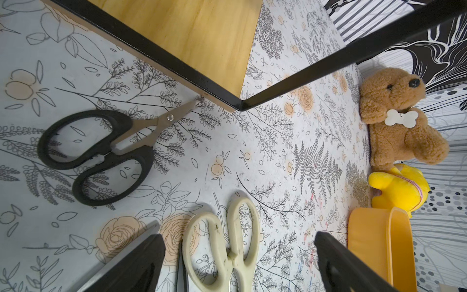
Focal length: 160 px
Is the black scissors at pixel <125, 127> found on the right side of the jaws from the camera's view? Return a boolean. False
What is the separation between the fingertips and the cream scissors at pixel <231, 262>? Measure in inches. About 3.2 inches.
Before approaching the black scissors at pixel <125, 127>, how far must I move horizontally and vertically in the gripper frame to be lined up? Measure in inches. Left by 3.2 inches; up by 1.8 inches.
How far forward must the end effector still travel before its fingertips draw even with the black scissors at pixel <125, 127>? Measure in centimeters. About 5.2 centimeters.
